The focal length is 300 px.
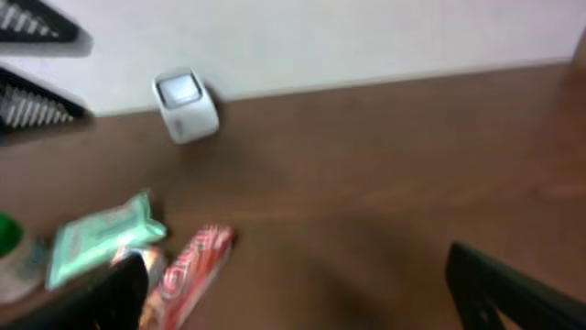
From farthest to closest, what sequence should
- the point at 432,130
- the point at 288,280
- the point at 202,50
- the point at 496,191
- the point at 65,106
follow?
1. the point at 202,50
2. the point at 432,130
3. the point at 496,191
4. the point at 288,280
5. the point at 65,106

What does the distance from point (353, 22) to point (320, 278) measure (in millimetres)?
455

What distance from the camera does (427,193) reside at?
37.4cm

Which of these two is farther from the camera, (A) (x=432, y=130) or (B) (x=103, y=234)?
(A) (x=432, y=130)

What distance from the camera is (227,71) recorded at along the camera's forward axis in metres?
0.601

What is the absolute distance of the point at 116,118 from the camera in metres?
0.636

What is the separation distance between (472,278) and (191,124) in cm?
49.4

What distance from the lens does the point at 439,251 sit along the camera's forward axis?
310 millimetres

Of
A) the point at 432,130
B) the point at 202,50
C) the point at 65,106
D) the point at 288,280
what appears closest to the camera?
the point at 65,106

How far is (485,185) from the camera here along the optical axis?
14.68 inches

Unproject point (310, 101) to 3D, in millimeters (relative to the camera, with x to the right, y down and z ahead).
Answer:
(41, -124, 593)

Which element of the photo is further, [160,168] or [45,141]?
[45,141]

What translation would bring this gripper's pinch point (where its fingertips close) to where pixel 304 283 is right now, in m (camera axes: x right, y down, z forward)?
(0.015, 0.087, 0.207)

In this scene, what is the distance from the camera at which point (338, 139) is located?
19.04 inches

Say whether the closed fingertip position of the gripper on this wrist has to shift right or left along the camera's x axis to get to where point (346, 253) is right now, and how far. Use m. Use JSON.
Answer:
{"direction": "right", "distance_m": 0.061}

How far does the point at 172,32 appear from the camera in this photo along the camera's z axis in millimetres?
554

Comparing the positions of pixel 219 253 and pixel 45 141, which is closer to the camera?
pixel 219 253

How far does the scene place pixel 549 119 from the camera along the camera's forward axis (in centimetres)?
46.0

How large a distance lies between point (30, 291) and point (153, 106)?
16.43 inches

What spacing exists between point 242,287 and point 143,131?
0.408 meters

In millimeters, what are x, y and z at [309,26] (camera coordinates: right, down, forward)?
(35, -255, 549)

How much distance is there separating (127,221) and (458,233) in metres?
0.378

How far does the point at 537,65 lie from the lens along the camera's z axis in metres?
0.598

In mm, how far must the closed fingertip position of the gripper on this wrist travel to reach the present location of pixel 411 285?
240

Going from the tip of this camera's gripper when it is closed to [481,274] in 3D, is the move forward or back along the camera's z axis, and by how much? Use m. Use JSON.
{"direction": "back", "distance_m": 0.017}

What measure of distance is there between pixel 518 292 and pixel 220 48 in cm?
59.5

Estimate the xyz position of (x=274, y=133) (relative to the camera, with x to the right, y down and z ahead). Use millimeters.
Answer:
(-28, -53, 519)
